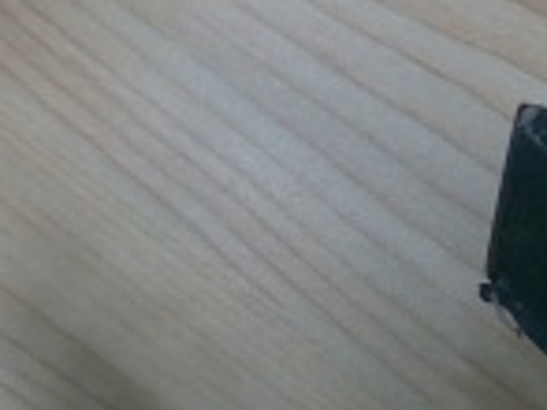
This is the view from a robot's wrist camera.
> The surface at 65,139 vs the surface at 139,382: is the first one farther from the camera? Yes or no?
yes
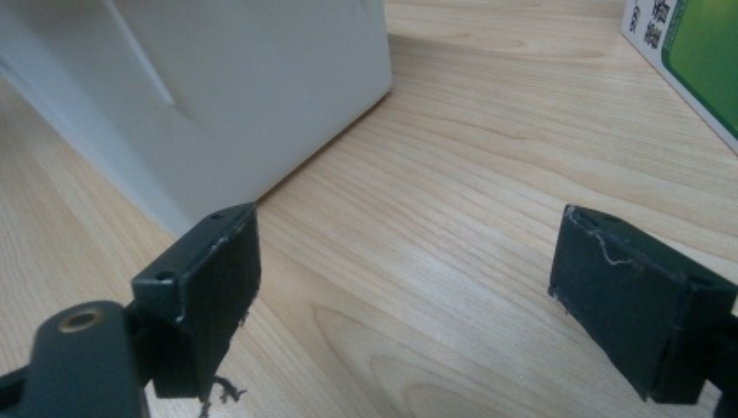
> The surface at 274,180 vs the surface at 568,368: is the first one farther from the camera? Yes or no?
yes
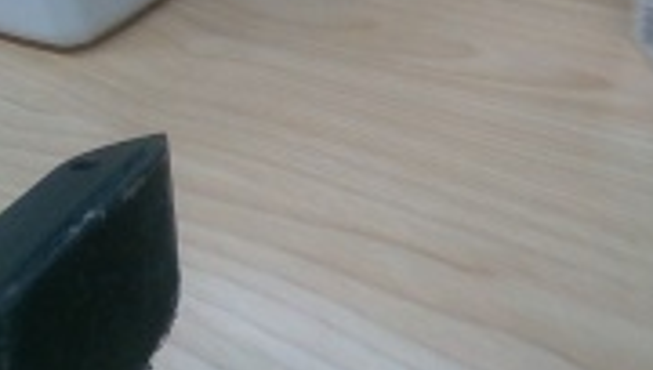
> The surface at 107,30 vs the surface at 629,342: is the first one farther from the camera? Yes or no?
yes
